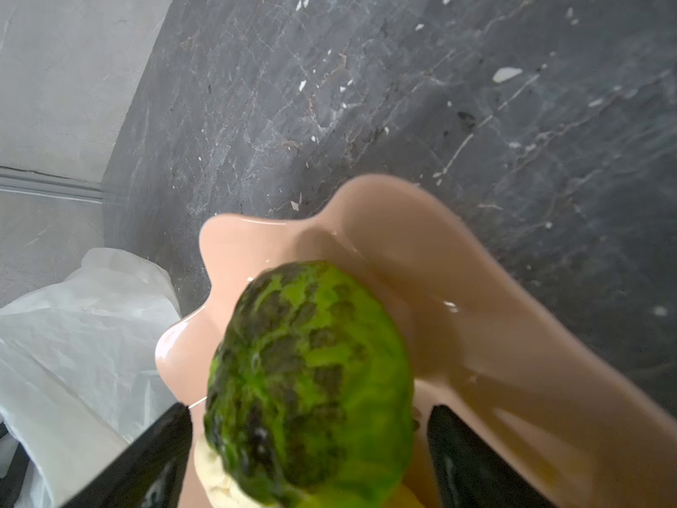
The spot at pixel (143, 32) closer than 650 mm to the lens? Return a boolean.
True
distance from camera to the spot at pixel (49, 370)? (Unit: mm) Roughly is fine. Answer in a sentence.
Along the camera's viewing axis, the spot at pixel (49, 370) is 160 mm out.
camera distance: the spot at pixel (173, 431) less than the spot at pixel (175, 364)? Return a boolean.
True
distance camera the spot at pixel (183, 366)
(Unit: mm) Roughly is fine. Answer in a sentence.
The image puts the spot at pixel (183, 366) at a depth of 173 mm.
Let me check the distance from the spot at pixel (175, 364) to the spot at pixel (173, 431). (Unit: mm) Roughly is fine. Answer in a sentence.
The direct distance between the spot at pixel (175, 364) and the spot at pixel (173, 431) works out to 112 mm.
